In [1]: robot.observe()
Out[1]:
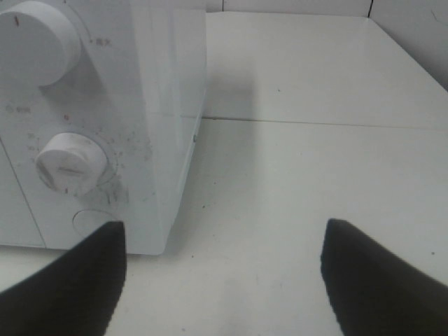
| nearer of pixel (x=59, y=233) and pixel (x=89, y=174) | pixel (x=89, y=174) |
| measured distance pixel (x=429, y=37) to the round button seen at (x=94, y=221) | 697 mm |
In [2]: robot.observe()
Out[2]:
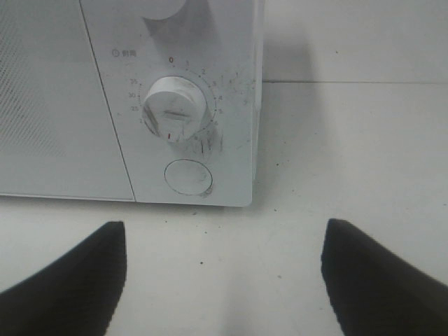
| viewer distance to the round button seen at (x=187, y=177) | 258 mm |
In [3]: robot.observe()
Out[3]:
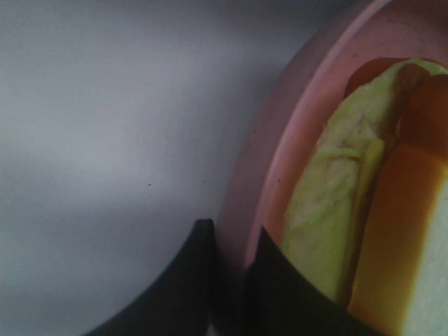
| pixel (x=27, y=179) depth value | 182 mm |
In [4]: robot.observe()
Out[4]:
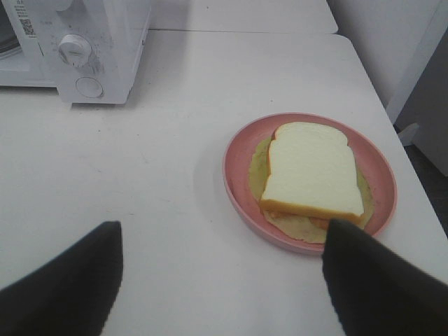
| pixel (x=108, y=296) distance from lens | 105 mm |
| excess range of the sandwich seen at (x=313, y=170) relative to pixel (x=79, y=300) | 312 mm |
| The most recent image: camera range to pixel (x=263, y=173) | 423 mm |
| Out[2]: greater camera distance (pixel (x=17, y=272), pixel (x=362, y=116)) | pixel (x=362, y=116) |
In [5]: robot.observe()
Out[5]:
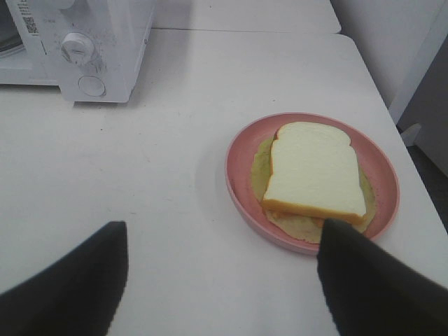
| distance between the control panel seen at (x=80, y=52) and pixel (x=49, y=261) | 248 mm |
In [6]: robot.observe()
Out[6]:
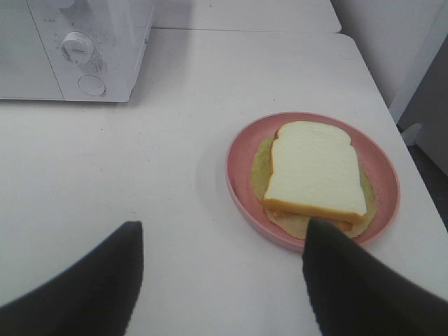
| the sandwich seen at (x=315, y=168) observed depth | 398 mm |
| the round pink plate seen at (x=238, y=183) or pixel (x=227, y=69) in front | the round pink plate seen at (x=238, y=183) |
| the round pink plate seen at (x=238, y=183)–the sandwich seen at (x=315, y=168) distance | 94 mm |
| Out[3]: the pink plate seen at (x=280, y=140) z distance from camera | 90 mm |
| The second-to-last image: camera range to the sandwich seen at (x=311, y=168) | 399 mm |
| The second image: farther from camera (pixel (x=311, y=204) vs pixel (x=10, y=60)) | pixel (x=311, y=204) |
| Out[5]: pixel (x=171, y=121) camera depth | 519 mm |
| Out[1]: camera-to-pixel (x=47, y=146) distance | 204 mm |
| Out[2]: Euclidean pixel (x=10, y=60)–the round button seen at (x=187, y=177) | 135 mm |
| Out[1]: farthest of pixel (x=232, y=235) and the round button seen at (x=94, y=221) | pixel (x=232, y=235) |
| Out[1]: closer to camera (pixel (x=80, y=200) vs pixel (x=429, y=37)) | pixel (x=80, y=200) |
